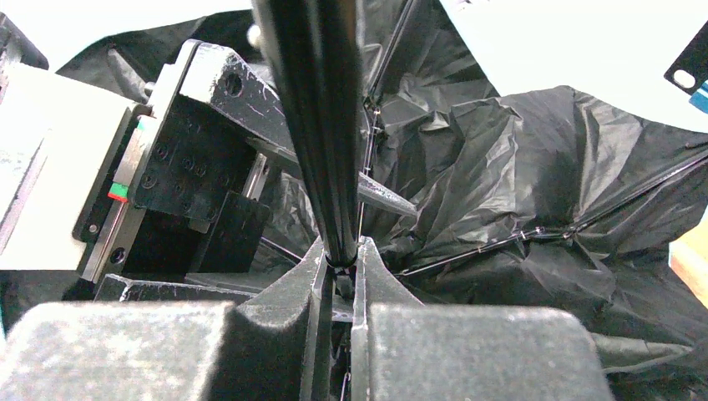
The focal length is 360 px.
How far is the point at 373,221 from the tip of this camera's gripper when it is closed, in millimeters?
192

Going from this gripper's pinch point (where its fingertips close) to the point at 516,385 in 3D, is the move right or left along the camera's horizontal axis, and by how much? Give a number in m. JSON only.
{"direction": "right", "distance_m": 0.018}

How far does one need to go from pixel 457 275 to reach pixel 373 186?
168mm

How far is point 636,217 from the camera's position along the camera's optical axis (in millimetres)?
294

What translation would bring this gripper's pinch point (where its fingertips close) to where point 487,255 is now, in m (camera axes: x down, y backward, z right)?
(0.028, -0.152, 0.111)

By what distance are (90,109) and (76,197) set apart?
2.9 centimetres

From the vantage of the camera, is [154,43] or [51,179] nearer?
[51,179]

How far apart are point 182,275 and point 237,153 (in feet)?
0.183

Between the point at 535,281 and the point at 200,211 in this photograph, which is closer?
the point at 200,211

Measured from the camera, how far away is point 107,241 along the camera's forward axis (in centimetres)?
12.2

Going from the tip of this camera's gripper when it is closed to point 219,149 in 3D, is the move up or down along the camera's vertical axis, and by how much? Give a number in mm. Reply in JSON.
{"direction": "up", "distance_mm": 39}

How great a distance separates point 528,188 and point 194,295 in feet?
0.832

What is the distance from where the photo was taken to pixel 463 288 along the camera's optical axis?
312mm

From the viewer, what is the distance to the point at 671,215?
30.0 cm

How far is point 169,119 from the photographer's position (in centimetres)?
12.2

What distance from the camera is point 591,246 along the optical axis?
299mm

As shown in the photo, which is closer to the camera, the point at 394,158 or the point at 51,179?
the point at 51,179

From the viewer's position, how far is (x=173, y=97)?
12.1cm

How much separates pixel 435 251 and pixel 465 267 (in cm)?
2.8

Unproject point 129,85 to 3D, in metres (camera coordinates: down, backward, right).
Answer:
(-0.104, -0.330, -0.212)

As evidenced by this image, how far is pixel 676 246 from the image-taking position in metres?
0.419

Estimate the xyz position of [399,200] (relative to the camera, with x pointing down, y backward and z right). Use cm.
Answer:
(0.1, -18.7, 2.0)

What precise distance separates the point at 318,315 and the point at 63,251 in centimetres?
9.1

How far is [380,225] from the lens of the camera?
1.122 ft

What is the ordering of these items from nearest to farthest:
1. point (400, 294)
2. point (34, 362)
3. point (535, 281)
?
point (34, 362) → point (400, 294) → point (535, 281)

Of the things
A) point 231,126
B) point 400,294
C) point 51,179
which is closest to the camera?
point 400,294

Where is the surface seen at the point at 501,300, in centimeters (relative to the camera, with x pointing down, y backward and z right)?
(8.5, -30.2, 11.8)
